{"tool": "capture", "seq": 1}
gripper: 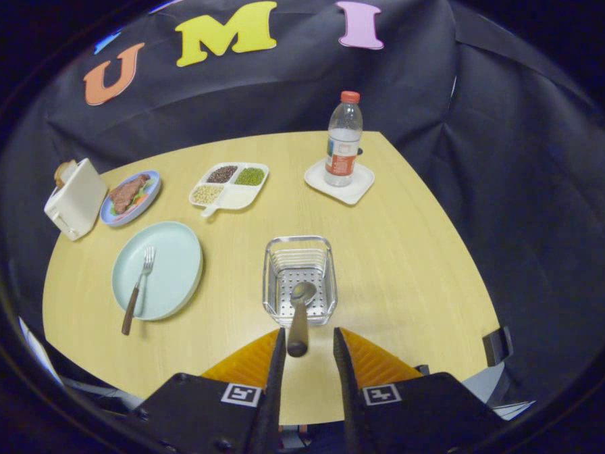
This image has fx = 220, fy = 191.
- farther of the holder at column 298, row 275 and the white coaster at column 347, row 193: the white coaster
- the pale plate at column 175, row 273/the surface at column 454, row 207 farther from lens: the surface at column 454, row 207
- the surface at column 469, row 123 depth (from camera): 53.0cm
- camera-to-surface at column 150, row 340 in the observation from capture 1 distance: 23.9cm
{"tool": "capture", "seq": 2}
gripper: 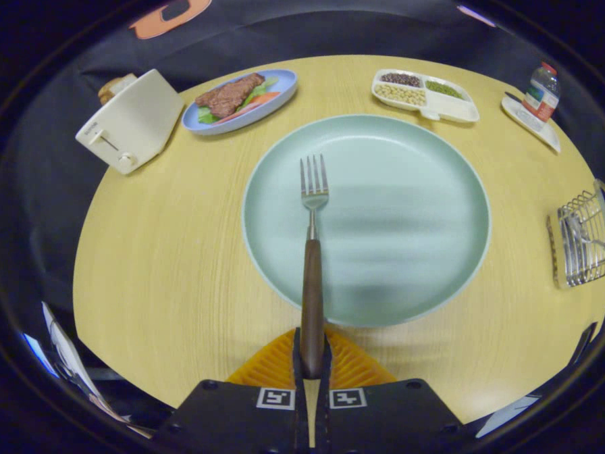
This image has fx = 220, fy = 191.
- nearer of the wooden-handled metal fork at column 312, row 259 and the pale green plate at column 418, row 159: the wooden-handled metal fork
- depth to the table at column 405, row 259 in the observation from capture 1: 33.2cm
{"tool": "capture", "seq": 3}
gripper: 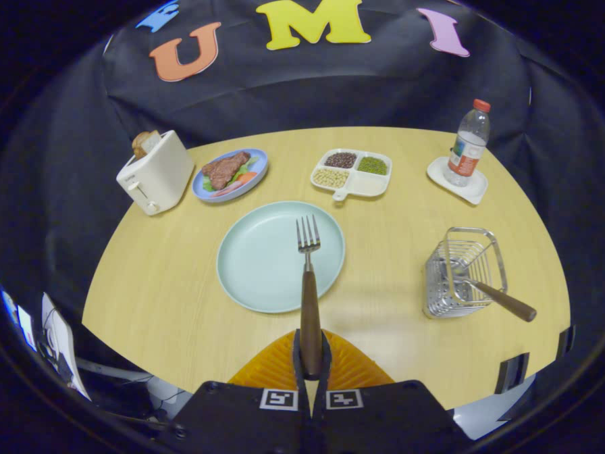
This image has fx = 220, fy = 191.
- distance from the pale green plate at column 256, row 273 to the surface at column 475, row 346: 35.9cm
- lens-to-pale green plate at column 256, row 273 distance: 33.1cm
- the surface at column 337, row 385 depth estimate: 6.8cm
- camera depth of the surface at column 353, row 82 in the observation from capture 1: 61.6cm
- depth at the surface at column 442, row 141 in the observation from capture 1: 72.1cm
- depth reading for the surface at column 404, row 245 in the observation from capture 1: 35.2cm
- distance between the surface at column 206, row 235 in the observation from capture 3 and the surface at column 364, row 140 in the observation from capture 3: 50.5cm
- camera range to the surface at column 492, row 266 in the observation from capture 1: 57.6cm
